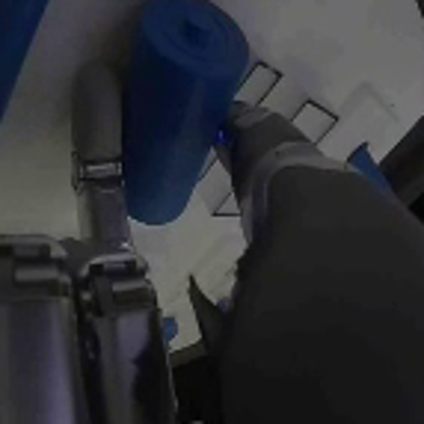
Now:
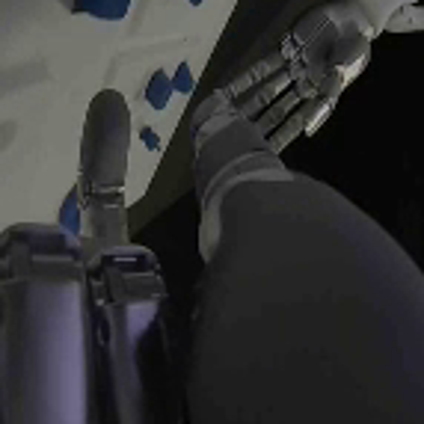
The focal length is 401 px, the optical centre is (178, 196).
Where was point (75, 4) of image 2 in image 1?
[215, 208]
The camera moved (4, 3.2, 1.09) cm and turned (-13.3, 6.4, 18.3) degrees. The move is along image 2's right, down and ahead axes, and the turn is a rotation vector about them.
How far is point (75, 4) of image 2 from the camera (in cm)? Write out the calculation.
Match in image 1: (215, 208)
Lens distortion: too large to triangulate
Estimated depth ≈ 18.2 cm
